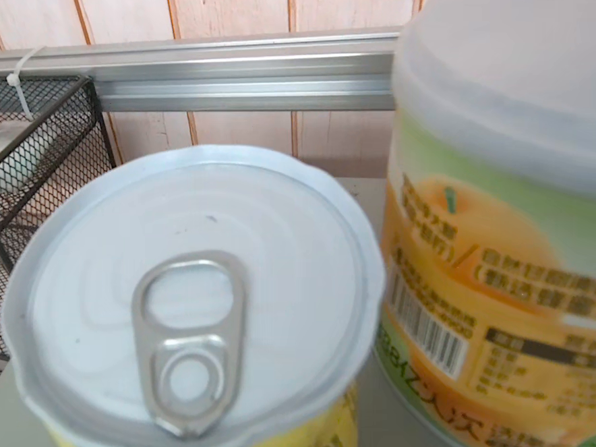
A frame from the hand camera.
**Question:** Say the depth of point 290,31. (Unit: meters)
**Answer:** 0.276 m

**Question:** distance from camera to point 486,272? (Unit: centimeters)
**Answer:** 9.0 cm

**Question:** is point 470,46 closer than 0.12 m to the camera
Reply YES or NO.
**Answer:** YES

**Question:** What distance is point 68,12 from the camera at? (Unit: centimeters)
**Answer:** 28.0 cm

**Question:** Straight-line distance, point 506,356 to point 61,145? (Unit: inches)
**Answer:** 9.0 in

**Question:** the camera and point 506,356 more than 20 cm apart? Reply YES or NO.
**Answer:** NO

